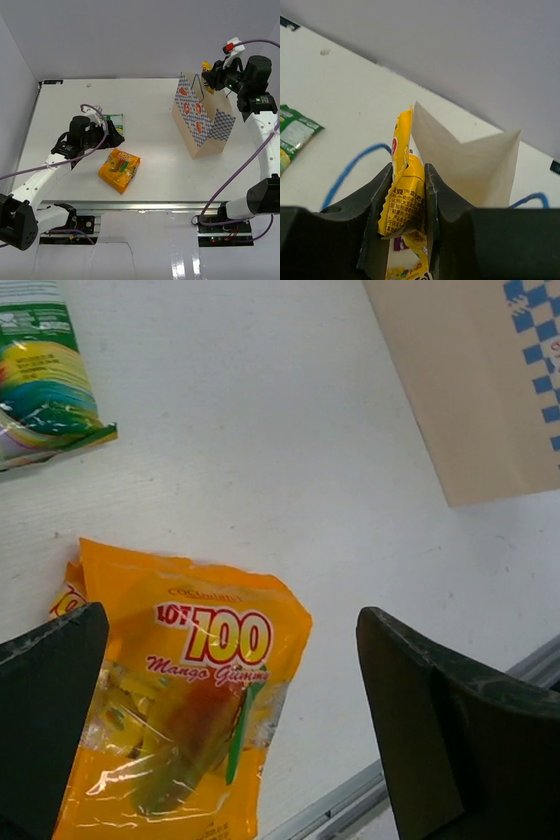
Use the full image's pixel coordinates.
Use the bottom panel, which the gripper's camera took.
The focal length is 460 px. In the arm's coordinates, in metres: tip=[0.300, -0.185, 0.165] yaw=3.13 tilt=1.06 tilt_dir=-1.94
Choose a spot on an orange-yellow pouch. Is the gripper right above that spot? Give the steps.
Orange-yellow pouch: at (190, 712)
Spot straight below the gripper: (138, 608)
Offset right in the image ≈ 0.028 m
Offset up in the image ≈ -0.054 m
Image right, in the arm's axes = (cos(yaw), sin(yaw)) = (cos(3.13), sin(3.13)) = (-1.000, 0.012)
Image up, in the arm's axes = (-sin(yaw), cos(yaw)) = (-0.012, -1.000)
Move = offset right × image right + offset up × image up = 0.028 × (-1.000, 0.012) + (-0.054) × (-0.012, -1.000) = (-0.027, 0.054) m
Target = tip + move = (0.300, -0.185) + (-0.027, 0.054) = (0.273, -0.131) m
Length of the move = √((-0.027)² + 0.054²) = 0.060 m
Lined up (within 0.02 m)? 0.060 ≥ 0.02, so no
